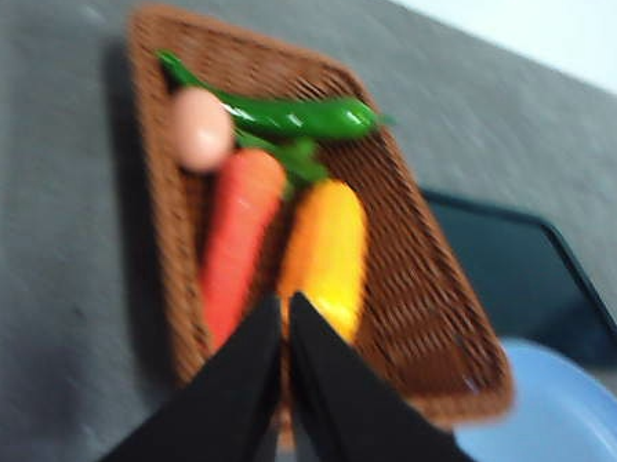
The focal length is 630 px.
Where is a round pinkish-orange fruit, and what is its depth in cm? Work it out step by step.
Pixel: (200, 128)
Endpoints: (202, 90), (202, 173)
Size in pixels = 173 − 90 = 83 px
Physical size ≈ 5.3 cm
Distance = focal length × physical size ÷ size in pixels = 630 × 5.3 ÷ 83 = 40.2 cm
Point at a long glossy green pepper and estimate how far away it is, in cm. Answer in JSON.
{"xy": [289, 113], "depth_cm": 45.5}
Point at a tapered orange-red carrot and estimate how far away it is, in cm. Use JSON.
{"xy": [238, 236], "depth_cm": 34.7}
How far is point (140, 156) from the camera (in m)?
0.414
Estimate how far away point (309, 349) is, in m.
0.096
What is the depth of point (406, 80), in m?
0.718
